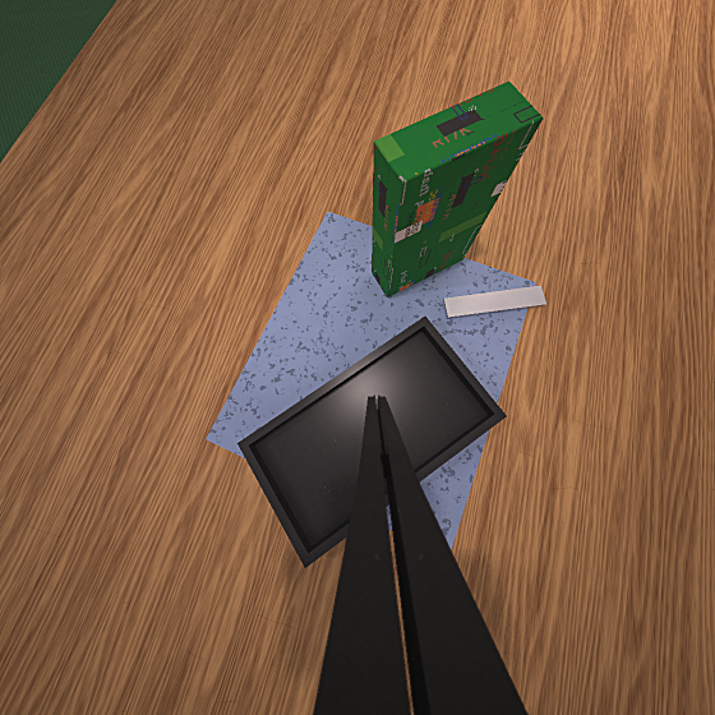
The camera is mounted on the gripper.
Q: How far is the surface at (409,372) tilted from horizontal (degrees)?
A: Approximately 0 degrees
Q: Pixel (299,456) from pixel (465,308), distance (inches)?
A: Approximately 9.3 inches
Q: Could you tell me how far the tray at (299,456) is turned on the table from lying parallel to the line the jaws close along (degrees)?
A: Approximately 35 degrees
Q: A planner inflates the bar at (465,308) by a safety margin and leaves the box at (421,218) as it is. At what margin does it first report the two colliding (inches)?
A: Approximately 1.3 inches
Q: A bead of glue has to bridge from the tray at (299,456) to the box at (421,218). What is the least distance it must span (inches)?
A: Approximately 1.8 inches
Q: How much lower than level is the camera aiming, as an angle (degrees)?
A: Approximately 76 degrees
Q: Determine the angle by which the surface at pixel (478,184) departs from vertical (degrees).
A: Approximately 0 degrees
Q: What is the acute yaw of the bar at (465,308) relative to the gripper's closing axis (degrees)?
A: Approximately 8 degrees
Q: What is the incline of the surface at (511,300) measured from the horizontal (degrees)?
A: Approximately 1 degree
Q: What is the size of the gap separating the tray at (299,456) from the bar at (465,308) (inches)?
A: Approximately 1.0 inches
